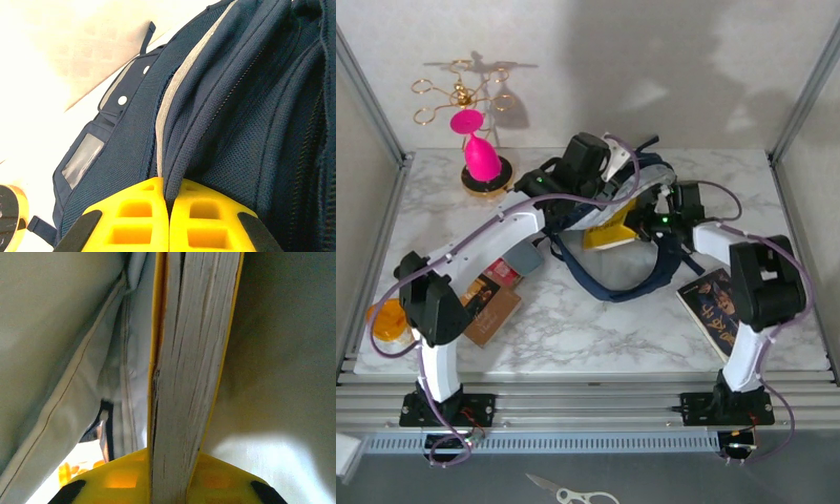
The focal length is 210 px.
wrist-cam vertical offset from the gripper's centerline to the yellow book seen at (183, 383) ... 4.5 centimeters up.
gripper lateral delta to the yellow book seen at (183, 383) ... 0.4 centimeters to the right.
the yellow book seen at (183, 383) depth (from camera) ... 6.0 centimeters.
